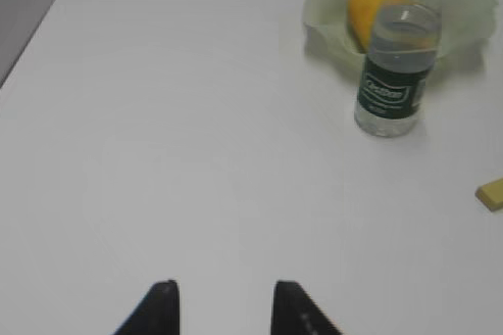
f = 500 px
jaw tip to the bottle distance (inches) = 14.5
